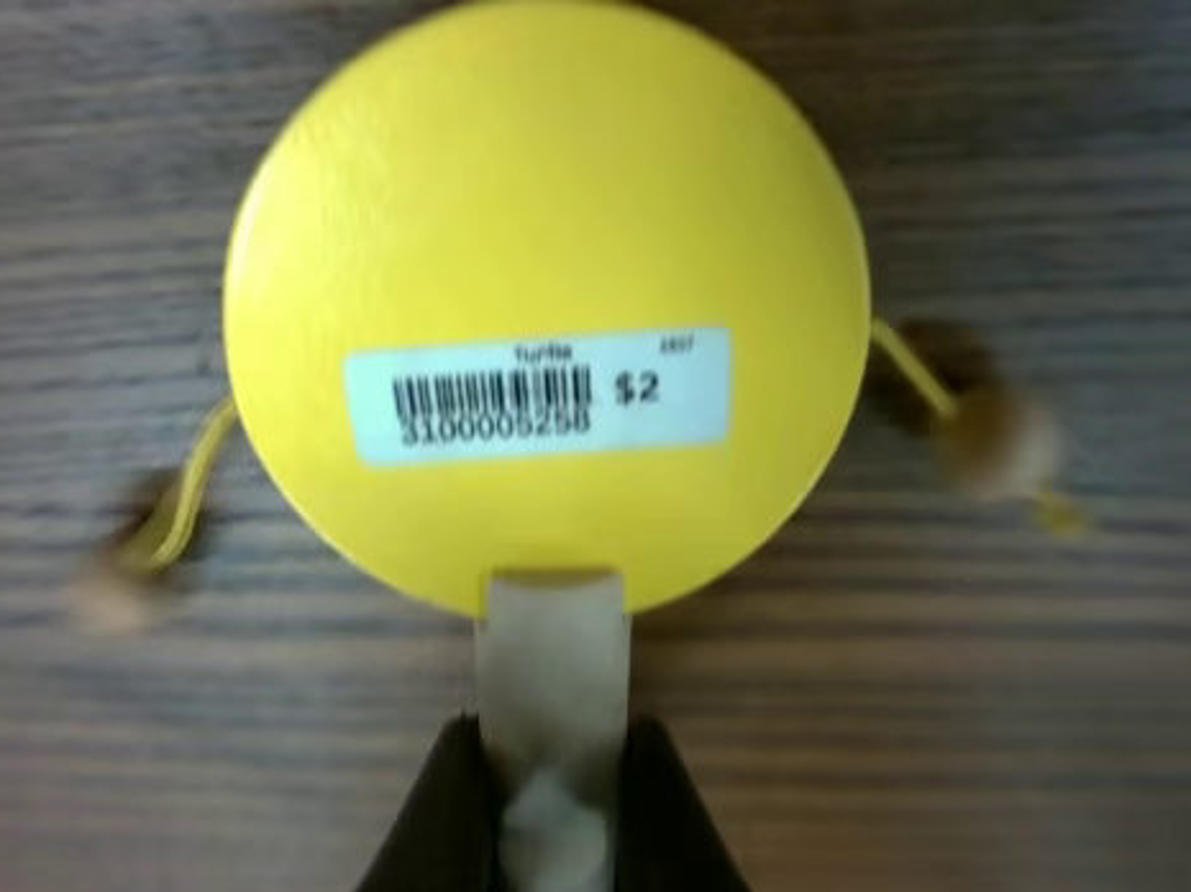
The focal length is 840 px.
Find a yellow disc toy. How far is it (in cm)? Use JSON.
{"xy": [549, 293], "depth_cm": 6.2}
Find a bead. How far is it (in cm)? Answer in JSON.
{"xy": [982, 439], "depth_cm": 8.7}
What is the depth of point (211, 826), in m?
0.13
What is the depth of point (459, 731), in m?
0.09
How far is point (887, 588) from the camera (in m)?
0.10
